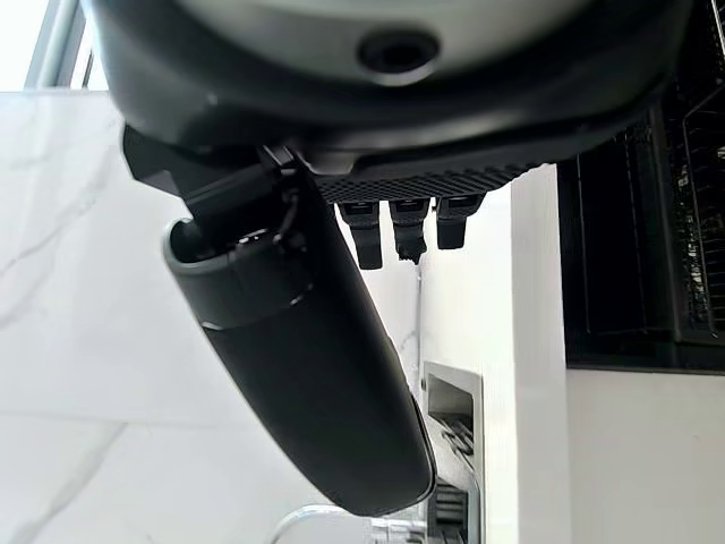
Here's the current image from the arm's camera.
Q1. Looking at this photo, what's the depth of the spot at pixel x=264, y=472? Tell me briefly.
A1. Roughly 68.1 centimetres from the viewpoint.

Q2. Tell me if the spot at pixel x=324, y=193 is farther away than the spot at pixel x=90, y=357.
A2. No

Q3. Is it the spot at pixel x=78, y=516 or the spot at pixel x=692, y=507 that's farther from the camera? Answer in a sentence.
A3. It's the spot at pixel x=78, y=516.

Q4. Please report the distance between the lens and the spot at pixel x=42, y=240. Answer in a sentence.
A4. That's 79.1 centimetres.

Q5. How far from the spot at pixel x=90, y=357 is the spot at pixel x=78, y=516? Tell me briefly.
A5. Around 31.9 centimetres.

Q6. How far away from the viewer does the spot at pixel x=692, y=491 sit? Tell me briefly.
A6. 23.7 centimetres or so.

